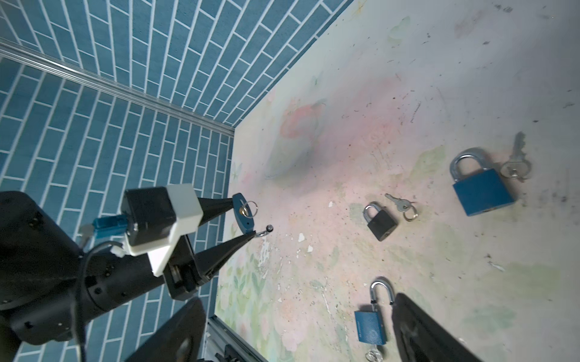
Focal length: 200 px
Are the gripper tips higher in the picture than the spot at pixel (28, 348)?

yes

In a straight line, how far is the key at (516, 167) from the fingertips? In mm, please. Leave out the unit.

250

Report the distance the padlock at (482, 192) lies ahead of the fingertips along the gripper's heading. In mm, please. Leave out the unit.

118

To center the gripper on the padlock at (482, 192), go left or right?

right

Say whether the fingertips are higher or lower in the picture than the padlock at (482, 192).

lower

